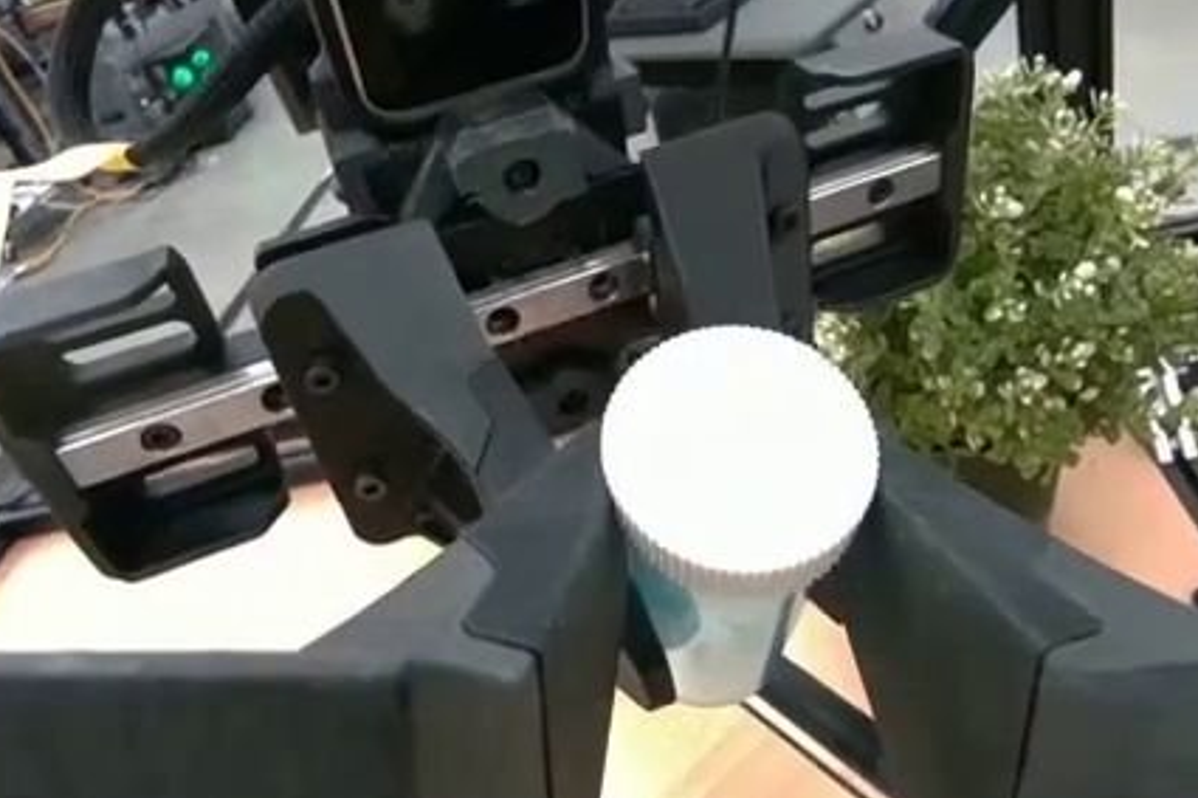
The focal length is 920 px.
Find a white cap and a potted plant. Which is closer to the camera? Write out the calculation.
White cap: at (739, 452), depth ~ 9.3 cm
Potted plant: at (1004, 362), depth ~ 31.2 cm
Comparison: 9.3 < 31.2
Closer to the camera: white cap
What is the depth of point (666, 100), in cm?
98.9
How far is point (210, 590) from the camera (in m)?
0.55
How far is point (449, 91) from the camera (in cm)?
16.5
